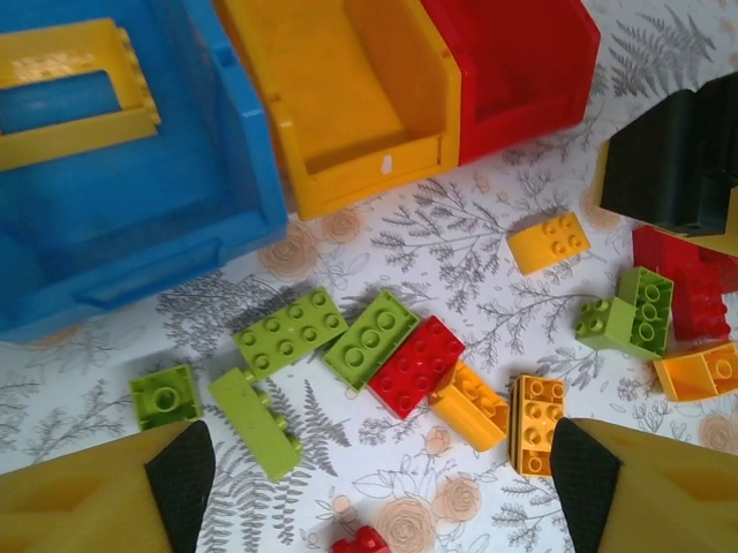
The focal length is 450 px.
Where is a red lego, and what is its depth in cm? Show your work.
Position in the image: (413, 371)
Opposite edges: (384, 403), (450, 332)
Apparent span = sqrt((450 - 384)^2 + (403 - 332)^2) = 97 px
Real span ≈ 6.3 cm
Depth = focal length * real span / apparent span = 450 * 6.3 / 97 = 29.2 cm
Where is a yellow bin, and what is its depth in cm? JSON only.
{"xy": [358, 77], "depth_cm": 34.8}
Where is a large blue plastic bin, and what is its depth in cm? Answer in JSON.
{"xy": [106, 227], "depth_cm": 27.9}
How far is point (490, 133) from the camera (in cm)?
31.7
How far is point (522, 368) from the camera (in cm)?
32.3
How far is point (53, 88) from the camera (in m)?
0.290
